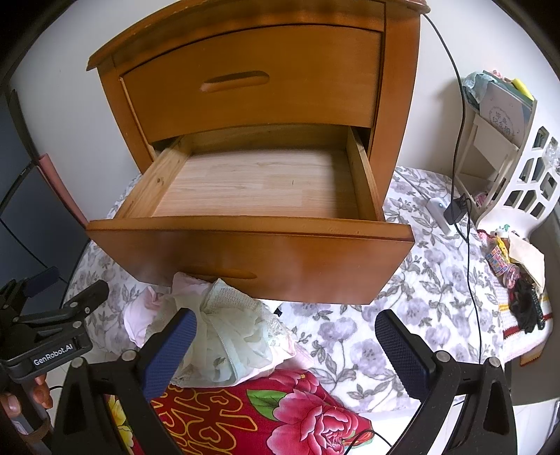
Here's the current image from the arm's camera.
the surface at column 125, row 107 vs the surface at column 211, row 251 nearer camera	The surface at column 211, row 251
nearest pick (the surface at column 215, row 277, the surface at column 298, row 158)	The surface at column 215, row 277
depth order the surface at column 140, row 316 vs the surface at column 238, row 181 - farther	The surface at column 238, row 181
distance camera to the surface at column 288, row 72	207 millimetres
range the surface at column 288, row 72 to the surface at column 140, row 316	356 millimetres
